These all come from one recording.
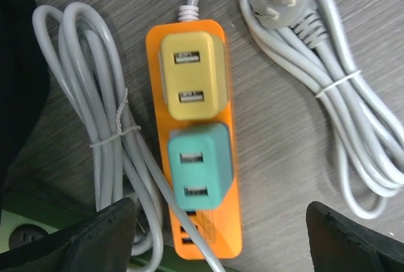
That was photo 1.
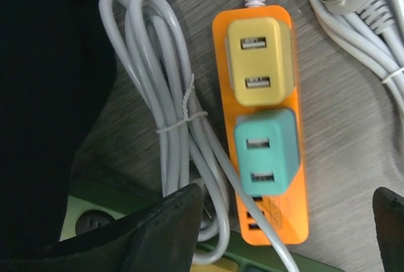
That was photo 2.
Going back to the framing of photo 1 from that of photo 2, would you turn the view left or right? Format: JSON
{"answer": "right"}
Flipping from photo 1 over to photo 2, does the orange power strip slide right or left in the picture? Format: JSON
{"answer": "right"}
